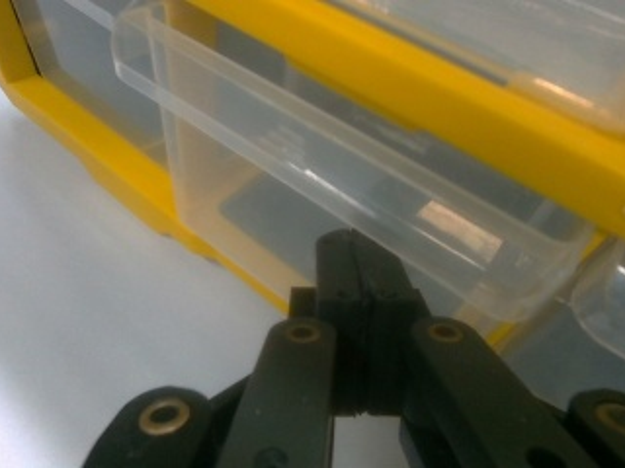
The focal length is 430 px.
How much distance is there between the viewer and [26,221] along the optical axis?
0.188 metres

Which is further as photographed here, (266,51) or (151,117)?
(151,117)

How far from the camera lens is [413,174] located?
0.232 ft

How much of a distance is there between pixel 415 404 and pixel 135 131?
0.167 meters

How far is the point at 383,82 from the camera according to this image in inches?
3.42

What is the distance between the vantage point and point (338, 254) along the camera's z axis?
0.308 ft

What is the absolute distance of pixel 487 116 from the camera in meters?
0.078

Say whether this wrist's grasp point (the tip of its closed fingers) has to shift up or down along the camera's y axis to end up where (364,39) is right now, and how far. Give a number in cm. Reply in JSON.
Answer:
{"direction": "up", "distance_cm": 4.6}

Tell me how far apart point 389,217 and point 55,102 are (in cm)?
20.0

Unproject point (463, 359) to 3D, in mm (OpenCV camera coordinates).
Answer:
(23, 19, 64)

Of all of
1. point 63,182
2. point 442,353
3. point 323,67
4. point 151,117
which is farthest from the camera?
point 63,182

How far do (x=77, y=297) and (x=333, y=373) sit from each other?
14.6 cm

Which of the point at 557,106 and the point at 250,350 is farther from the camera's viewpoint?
the point at 250,350

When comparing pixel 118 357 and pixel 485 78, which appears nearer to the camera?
pixel 485 78

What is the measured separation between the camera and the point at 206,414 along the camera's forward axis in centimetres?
5.7

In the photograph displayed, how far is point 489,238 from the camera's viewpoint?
2.69 inches

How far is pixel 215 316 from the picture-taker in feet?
0.568

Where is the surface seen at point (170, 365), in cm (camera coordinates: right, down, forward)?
(-5.3, 4.9, 15.8)

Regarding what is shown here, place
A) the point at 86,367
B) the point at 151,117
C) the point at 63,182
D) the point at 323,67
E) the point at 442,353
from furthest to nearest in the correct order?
1. the point at 63,182
2. the point at 151,117
3. the point at 86,367
4. the point at 323,67
5. the point at 442,353

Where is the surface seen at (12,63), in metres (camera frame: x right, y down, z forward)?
(-0.148, -0.084, 0.207)

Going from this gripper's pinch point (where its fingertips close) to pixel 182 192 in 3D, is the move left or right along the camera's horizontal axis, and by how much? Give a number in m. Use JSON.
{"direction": "left", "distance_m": 0.057}

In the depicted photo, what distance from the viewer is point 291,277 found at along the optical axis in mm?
156

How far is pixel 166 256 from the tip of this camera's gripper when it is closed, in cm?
10.5

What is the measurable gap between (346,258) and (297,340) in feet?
0.092

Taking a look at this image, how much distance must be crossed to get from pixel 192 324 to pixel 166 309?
13 millimetres

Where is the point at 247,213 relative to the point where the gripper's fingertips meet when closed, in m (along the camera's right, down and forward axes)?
(-0.032, -0.014, 0.039)

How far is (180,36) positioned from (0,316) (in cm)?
12.8
